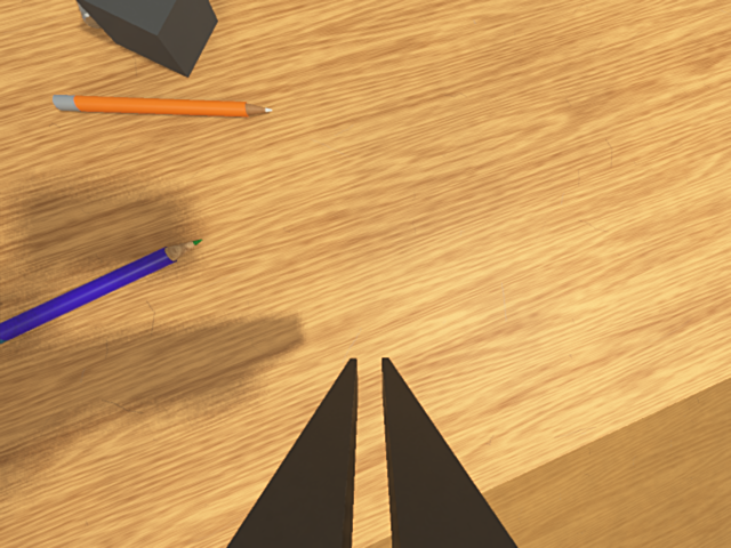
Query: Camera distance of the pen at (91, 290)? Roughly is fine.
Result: 0.14 metres.
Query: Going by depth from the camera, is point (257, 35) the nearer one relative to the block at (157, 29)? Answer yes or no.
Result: No.
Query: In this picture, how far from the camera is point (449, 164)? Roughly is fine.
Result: 0.17 metres.
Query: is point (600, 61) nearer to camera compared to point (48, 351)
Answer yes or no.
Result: No.
